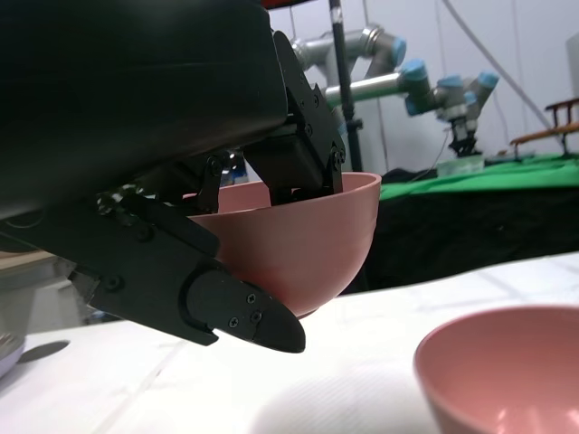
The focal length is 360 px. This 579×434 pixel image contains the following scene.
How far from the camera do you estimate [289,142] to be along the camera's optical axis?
4.90 inches

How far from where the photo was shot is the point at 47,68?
54 mm

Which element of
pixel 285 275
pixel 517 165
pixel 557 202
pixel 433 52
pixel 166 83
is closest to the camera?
pixel 166 83

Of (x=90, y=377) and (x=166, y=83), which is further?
(x=90, y=377)

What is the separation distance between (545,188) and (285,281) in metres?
0.877

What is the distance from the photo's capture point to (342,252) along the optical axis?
142mm

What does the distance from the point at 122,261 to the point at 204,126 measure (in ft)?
0.133

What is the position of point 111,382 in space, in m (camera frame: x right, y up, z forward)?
(-0.161, -0.146, 0.312)

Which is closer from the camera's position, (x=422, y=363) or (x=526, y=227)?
(x=422, y=363)

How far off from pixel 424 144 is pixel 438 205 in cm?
127.0

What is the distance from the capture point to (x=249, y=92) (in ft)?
0.278

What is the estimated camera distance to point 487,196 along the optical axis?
0.815 meters

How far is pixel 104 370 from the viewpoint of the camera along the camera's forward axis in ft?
1.105

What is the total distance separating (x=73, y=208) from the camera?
0.257 feet

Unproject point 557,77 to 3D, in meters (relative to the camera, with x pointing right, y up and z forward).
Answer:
(1.483, 0.789, 2.000)

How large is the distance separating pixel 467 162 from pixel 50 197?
106.8 cm

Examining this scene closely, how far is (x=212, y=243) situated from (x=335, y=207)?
0.048 m

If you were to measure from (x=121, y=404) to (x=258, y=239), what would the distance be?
0.238 metres

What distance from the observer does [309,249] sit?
133 millimetres

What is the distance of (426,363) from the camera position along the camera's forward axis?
6.88 inches

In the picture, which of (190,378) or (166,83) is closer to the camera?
(166,83)

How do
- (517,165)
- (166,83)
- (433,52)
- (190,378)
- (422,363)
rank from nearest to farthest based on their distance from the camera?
1. (166,83)
2. (422,363)
3. (190,378)
4. (517,165)
5. (433,52)

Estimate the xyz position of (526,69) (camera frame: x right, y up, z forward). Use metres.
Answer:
(1.324, 0.844, 2.022)
